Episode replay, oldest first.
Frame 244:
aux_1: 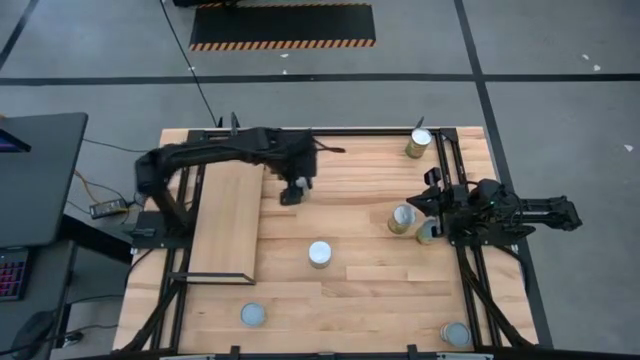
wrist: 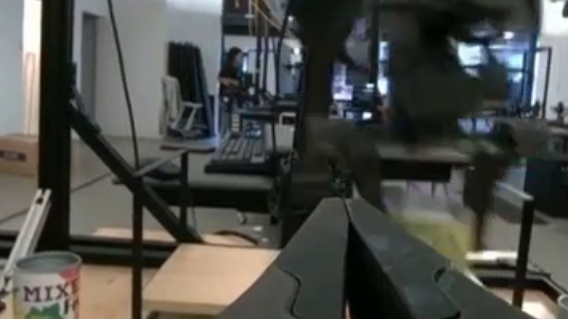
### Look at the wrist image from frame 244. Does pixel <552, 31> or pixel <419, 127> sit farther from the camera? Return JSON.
{"value": "pixel <552, 31>"}

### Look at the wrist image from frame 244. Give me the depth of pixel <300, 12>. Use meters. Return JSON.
{"value_m": 0.665}

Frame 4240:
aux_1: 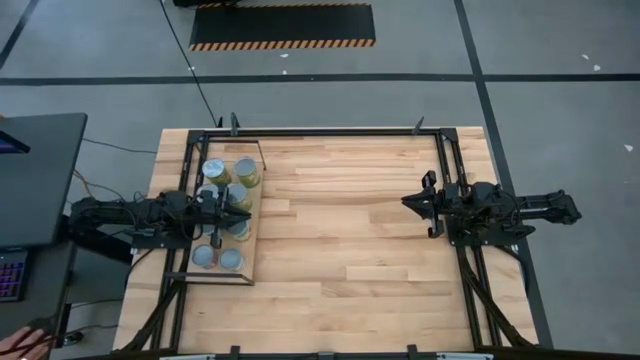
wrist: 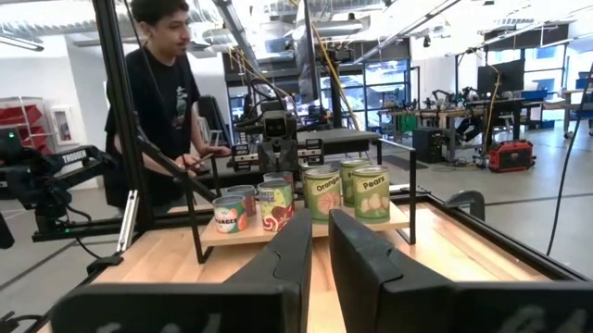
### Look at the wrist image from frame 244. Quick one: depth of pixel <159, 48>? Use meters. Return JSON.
{"value_m": 5.565}

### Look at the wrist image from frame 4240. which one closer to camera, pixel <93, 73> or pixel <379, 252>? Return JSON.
{"value": "pixel <379, 252>"}

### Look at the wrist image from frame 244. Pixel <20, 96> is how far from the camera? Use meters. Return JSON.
{"value_m": 5.979}

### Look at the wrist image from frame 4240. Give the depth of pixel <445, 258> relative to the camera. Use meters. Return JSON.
{"value_m": 0.505}

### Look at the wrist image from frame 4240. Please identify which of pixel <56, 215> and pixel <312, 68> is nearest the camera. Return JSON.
{"value": "pixel <56, 215>"}

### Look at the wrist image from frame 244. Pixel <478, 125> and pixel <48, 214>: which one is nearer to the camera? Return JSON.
{"value": "pixel <478, 125>"}

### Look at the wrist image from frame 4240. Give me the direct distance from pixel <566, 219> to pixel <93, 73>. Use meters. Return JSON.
{"value_m": 6.923}

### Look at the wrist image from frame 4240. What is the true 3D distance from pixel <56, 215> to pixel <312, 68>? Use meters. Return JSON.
{"value_m": 0.914}

